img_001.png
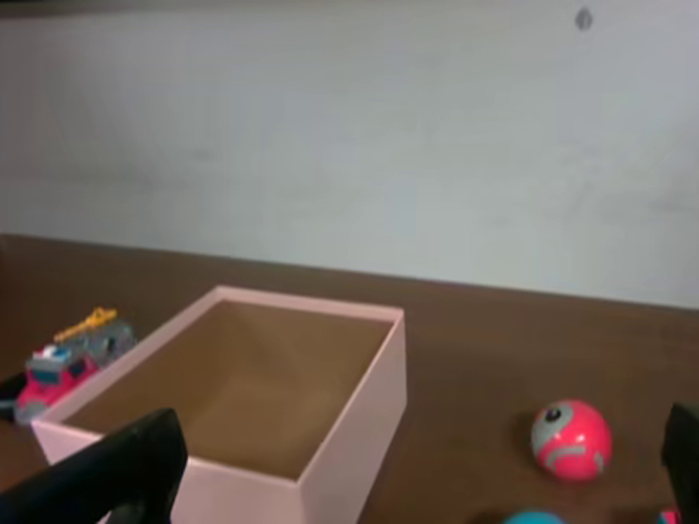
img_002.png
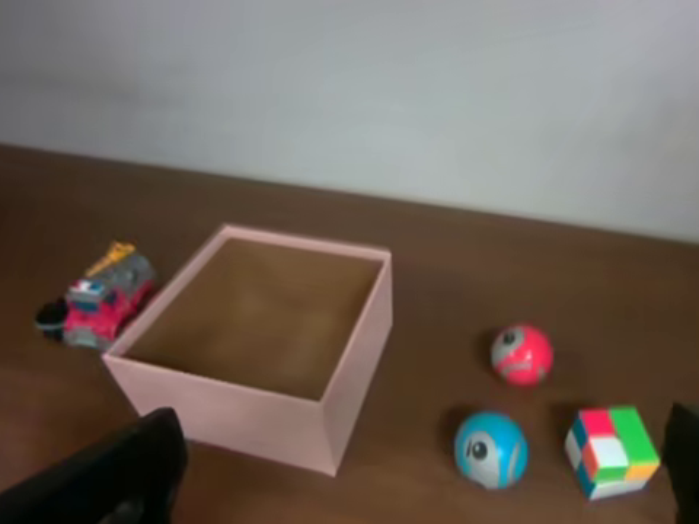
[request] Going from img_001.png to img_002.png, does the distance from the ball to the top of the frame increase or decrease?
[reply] decrease
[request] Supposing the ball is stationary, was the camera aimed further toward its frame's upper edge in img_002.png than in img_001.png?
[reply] no
